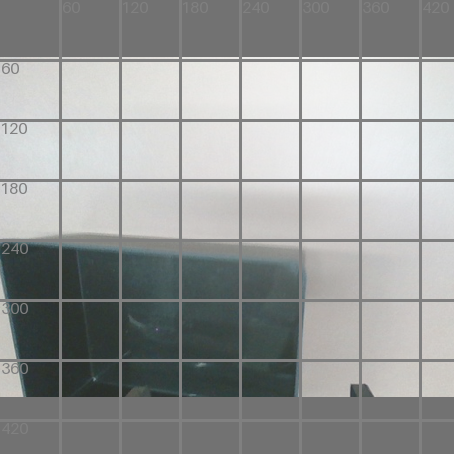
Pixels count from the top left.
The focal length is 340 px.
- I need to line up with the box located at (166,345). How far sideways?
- 5.3 inches left.
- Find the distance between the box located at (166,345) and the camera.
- That's 18.3 inches.
